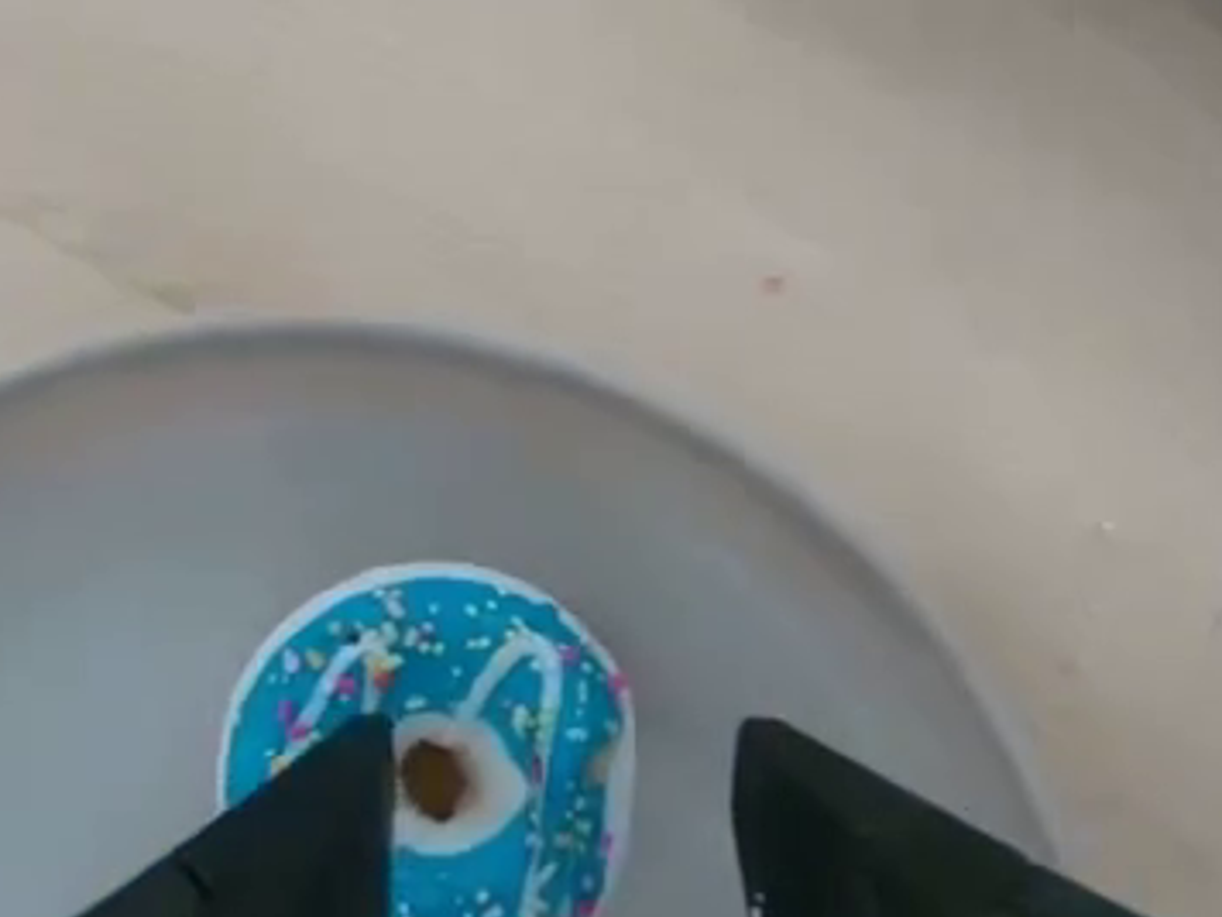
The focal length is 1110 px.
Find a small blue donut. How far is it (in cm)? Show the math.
Pixel: (437, 643)
Opposite edges: (303, 608), (588, 915)
Span in pixels = sqrt((588 - 303)^2 + (915 - 608)^2) = 419 px
Actual span ≈ 4.8 cm
Depth = focal length * actual span / span in pixels = 1110 * 4.8 / 419 = 12.7 cm
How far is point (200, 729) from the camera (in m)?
0.142
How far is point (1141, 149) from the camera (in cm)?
14.2
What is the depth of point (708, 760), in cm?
14.0
